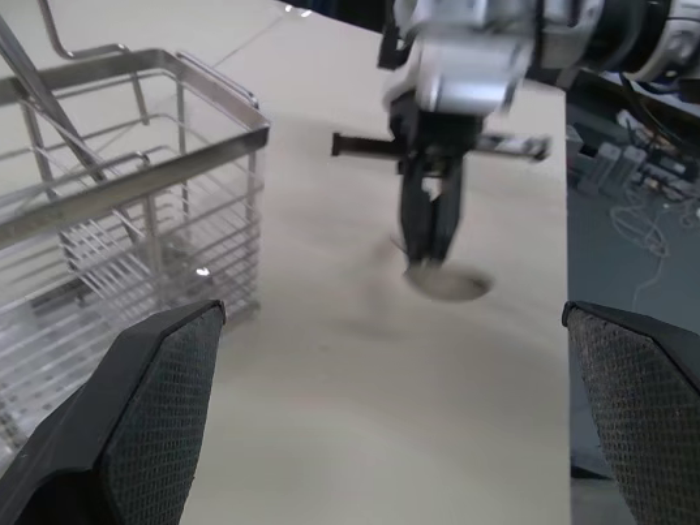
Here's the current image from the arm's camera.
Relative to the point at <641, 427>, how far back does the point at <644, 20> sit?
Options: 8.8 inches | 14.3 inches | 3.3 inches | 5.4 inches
8.8 inches
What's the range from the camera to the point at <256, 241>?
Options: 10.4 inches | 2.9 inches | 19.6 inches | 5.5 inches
10.4 inches
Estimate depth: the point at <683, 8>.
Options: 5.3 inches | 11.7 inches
11.7 inches
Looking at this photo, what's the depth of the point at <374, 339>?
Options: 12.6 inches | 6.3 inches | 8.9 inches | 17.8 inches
12.6 inches
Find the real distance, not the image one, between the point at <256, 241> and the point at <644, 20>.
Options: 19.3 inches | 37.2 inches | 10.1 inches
10.1 inches
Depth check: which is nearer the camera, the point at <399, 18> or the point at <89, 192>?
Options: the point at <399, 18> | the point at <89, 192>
the point at <89, 192>
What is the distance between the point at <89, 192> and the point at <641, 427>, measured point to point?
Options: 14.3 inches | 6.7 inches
6.7 inches
